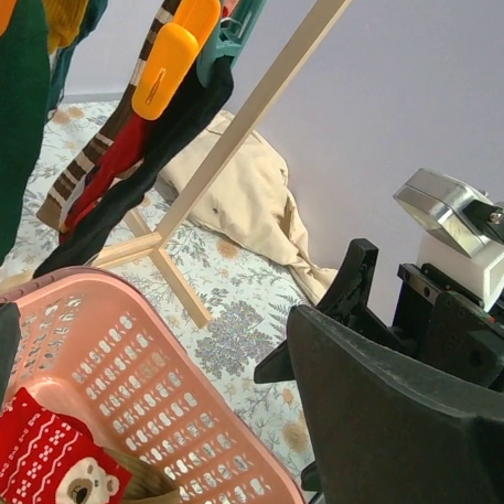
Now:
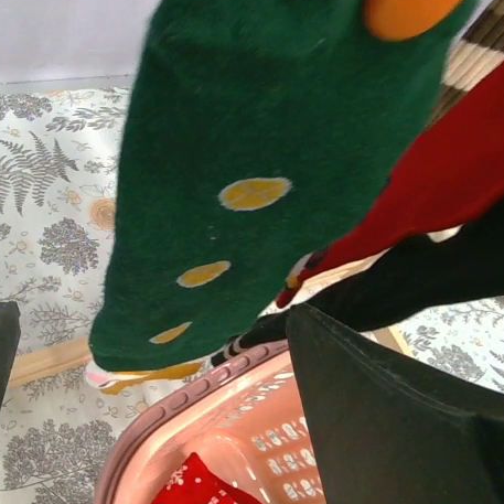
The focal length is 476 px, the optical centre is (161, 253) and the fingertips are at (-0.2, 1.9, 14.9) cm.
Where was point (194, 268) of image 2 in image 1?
out of view
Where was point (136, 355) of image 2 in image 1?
out of view
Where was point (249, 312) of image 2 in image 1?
[6, 227]
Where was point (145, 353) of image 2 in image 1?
out of view
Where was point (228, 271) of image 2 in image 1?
out of view
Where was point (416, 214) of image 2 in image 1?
[114, 163]
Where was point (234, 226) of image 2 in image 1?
out of view
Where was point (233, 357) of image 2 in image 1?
[25, 284]
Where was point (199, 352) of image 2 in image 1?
out of view
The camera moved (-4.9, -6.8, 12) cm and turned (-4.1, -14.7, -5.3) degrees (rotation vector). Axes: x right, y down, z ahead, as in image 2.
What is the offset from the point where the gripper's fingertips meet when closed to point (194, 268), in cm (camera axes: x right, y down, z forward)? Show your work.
Same point in image 1: out of view, so can't triangulate
Depth ≈ 14.9 cm
Right of the camera = (x − centre x) × depth ÷ focal length = (194 − 161) × 14.9 ÷ 476 = 1.0 cm
Down from the camera = (y − centre y) × depth ÷ focal length = (268 − 253) × 14.9 ÷ 476 = 0.5 cm
From the fingertips = (right, down, depth) − fingertips = (1.0, 0.5, 14.9) − (-0.2, 1.9, 14.9) = (1.2, -1.4, 0.0) cm
If I closed now, would that point be between the fingertips? maybe
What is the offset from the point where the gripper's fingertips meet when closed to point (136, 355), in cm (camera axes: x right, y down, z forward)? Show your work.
Same point in image 1: out of view, so can't triangulate
Depth ≈ 21.1 cm
Right of the camera = (x − centre x) × depth ÷ focal length = (136 − 161) × 21.1 ÷ 476 = -1.1 cm
Down from the camera = (y − centre y) × depth ÷ focal length = (355 − 253) × 21.1 ÷ 476 = 4.5 cm
From the fingertips = (right, down, depth) − fingertips = (-1.1, 4.5, 21.1) − (-0.2, 1.9, 14.9) = (-0.9, 2.6, 6.2) cm
If I closed now, would that point be between the fingertips? no
